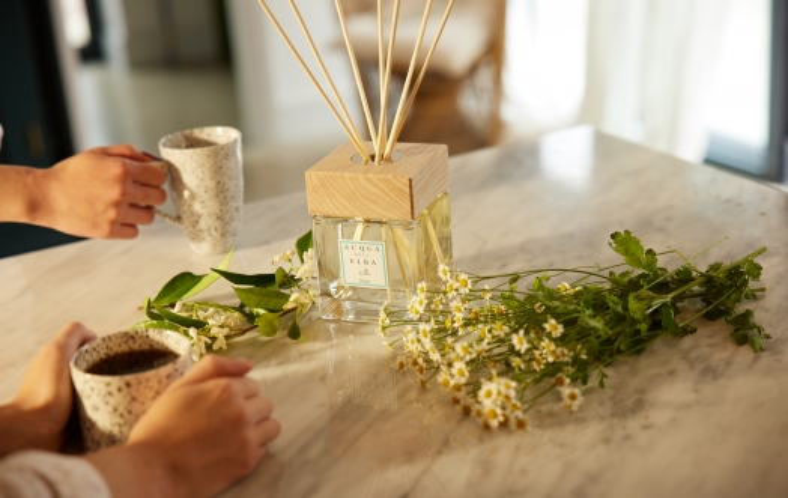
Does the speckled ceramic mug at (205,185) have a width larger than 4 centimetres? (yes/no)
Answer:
Yes
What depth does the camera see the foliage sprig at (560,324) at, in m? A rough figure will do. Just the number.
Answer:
1.02
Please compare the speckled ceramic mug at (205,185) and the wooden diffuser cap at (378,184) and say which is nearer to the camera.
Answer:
wooden diffuser cap
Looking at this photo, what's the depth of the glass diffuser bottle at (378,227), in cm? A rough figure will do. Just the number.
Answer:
108
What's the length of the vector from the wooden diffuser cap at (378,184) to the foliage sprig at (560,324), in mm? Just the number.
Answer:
182
